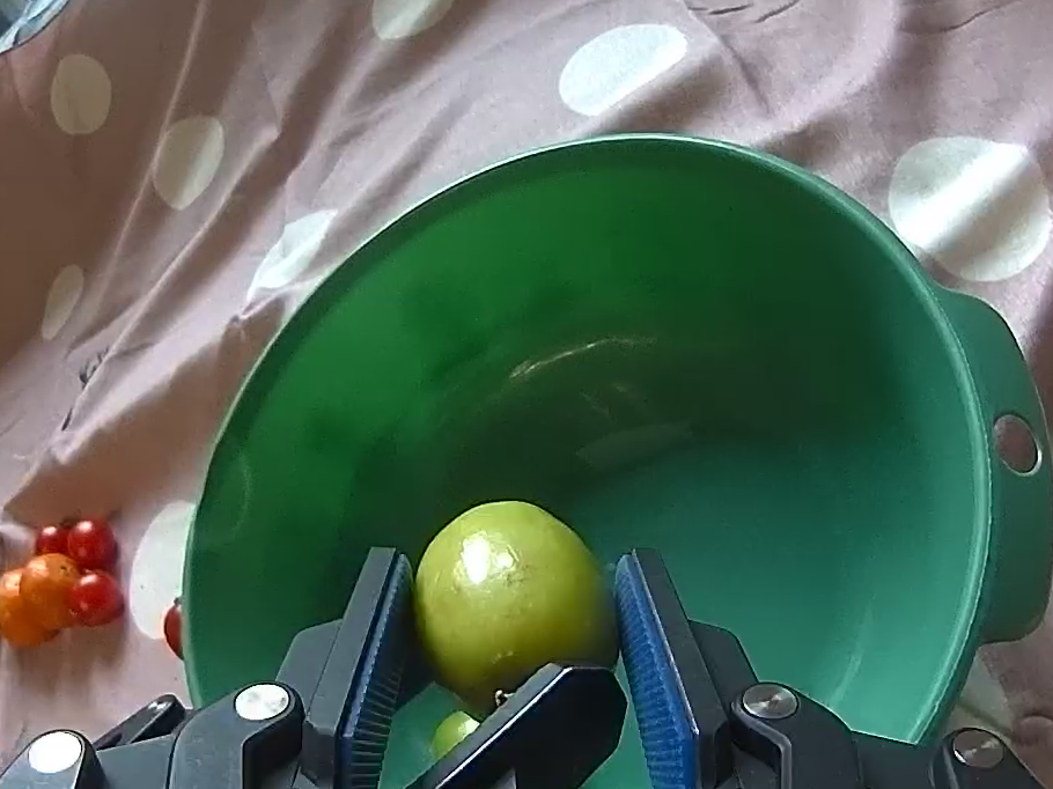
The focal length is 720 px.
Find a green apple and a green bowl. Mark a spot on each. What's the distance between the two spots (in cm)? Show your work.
Green apple: pixel (506, 605), depth ≈ 10.6 cm
Green bowl: pixel (998, 517), depth ≈ 9.8 cm
Offset in the image plane ≈ 8.2 cm
Depth offset = 10.6 - 9.8 = 0.8 cm
Straight-line distance = √(offset in the image plane² + depth offset²) = √(8.2² + 0.8²) = 8.2 cm
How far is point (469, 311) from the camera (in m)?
0.240
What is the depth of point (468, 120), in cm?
35.1
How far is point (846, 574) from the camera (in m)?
0.169
